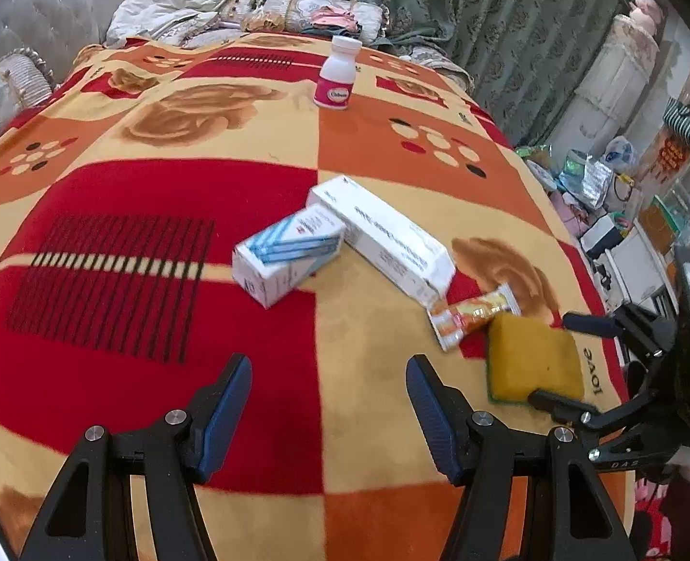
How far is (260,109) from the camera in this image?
312 mm

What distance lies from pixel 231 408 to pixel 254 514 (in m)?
0.07

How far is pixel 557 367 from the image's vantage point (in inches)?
6.88

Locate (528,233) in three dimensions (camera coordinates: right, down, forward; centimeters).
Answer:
(23.0, -5.9, 31.9)

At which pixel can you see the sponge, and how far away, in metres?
(532, 359), 0.175 metres

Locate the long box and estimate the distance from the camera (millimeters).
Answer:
(380, 239), 209 millimeters

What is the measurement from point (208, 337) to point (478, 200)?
31.6cm

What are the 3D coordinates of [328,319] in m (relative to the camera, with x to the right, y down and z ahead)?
(-0.010, 0.024, 0.183)

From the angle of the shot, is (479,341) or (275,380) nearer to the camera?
(275,380)

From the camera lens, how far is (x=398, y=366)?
0.583ft

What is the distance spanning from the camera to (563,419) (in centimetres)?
14.2

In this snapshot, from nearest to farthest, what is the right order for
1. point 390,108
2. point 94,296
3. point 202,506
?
point 202,506 → point 94,296 → point 390,108

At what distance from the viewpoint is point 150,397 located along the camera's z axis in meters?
0.12

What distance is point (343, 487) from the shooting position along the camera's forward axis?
0.13 metres

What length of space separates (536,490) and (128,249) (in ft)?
0.83

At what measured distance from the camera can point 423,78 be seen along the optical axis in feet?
2.13

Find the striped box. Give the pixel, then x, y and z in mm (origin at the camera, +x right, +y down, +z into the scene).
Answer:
[284,256], at (-34, -14, 164)

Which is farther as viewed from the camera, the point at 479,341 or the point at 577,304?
the point at 577,304

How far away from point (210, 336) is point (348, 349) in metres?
0.08

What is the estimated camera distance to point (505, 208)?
333 mm
